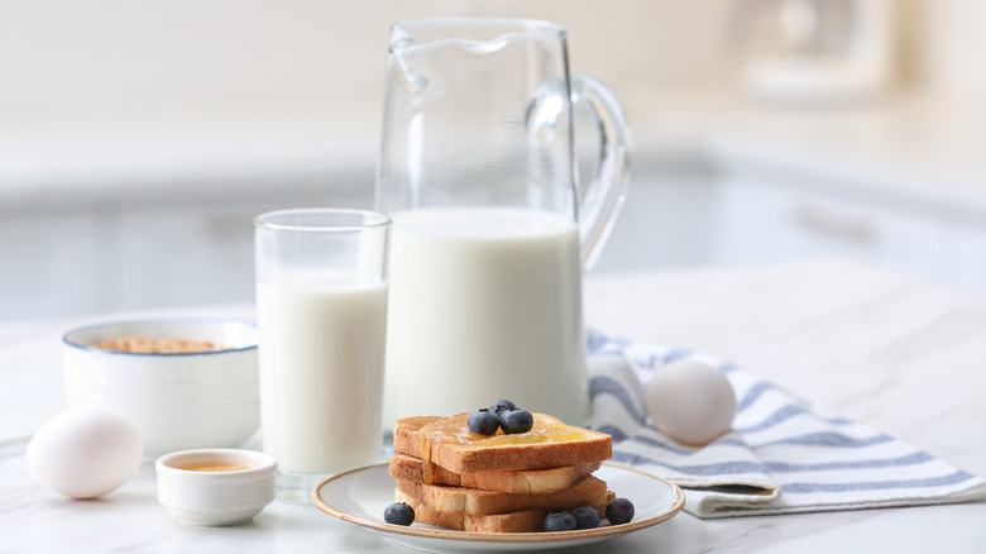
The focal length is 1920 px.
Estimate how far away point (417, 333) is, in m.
1.014
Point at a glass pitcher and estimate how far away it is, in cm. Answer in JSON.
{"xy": [489, 216], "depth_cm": 104.3}
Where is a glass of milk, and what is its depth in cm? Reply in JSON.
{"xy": [320, 340], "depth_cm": 94.6}
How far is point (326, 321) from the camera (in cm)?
94.6
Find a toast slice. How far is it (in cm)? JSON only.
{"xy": [499, 447], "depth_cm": 86.6}
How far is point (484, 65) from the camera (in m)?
1.032
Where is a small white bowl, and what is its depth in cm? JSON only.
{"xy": [170, 382], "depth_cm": 100.2}
